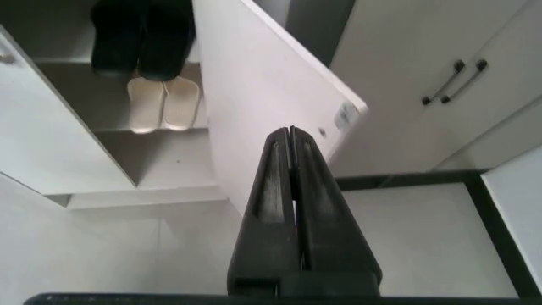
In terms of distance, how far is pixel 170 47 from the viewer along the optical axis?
20.05 inches

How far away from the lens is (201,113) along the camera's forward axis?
2.356 feet

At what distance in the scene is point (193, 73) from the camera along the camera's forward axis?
67.9 cm

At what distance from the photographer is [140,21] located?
20.44 inches

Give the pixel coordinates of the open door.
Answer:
(263, 93)

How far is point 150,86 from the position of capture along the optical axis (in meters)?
0.700
